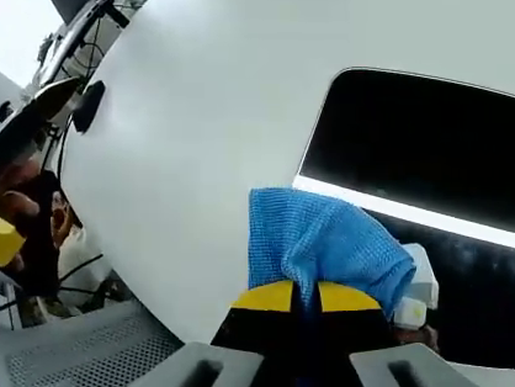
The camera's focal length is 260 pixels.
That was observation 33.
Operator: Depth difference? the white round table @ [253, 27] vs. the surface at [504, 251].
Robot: about 14.4 cm
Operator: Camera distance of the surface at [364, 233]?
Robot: about 10.9 cm
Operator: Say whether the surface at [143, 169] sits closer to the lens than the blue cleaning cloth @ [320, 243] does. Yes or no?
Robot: no
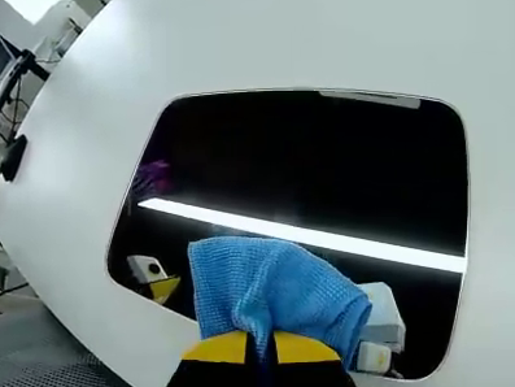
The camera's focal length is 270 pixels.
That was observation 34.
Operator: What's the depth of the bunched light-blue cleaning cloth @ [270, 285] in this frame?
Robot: about 11.0 cm
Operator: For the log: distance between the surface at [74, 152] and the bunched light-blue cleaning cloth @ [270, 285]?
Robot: about 29.6 cm
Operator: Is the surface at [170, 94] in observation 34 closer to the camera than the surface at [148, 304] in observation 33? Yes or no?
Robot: no
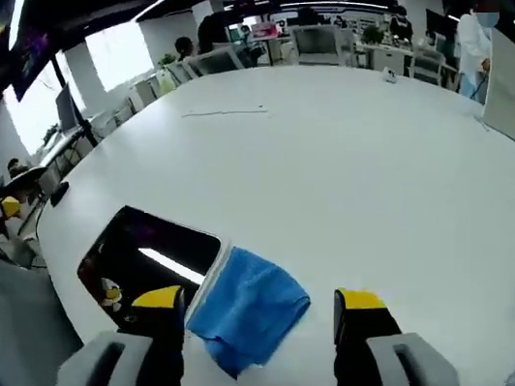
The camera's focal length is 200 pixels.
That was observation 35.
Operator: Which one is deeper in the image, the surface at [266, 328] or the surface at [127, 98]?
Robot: the surface at [127, 98]
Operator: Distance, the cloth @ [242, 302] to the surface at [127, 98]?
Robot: about 544.0 cm
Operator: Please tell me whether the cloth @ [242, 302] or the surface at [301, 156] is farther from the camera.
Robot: the surface at [301, 156]
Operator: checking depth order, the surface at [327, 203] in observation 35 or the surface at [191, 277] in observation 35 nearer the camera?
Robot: the surface at [191, 277] in observation 35
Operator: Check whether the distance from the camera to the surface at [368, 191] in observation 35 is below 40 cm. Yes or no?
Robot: yes
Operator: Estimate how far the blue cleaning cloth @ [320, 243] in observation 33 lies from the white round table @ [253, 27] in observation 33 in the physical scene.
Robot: about 23.0 cm
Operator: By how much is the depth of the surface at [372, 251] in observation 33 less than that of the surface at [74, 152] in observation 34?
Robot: 17.1 cm
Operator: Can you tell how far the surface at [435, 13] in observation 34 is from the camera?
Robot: about 17.4 cm
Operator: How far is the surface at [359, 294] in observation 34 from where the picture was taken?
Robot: about 10.6 cm
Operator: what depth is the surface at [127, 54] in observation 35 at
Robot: about 337.1 cm
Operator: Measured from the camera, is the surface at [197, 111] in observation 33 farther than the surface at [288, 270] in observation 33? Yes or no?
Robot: yes
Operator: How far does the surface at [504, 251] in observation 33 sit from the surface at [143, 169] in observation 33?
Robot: about 29.6 cm
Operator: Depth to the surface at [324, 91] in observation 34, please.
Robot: about 17.5 cm
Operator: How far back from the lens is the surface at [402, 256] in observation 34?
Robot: about 12.0 cm
